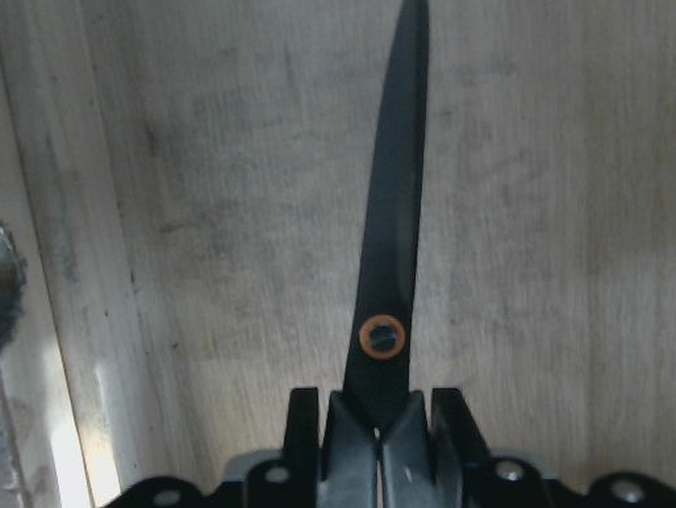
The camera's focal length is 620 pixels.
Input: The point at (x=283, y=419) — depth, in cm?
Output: Close to 21.8 centimeters.
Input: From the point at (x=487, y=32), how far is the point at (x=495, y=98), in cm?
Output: I'd say 2.0 centimeters.
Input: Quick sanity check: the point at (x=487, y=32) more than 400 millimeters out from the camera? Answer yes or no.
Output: no
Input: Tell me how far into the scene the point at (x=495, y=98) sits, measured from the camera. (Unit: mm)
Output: That's 196 millimeters.
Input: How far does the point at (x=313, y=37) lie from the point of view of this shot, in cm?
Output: Its depth is about 19.7 centimeters.
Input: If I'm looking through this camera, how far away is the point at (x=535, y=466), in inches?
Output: I'd estimate 4.4 inches.
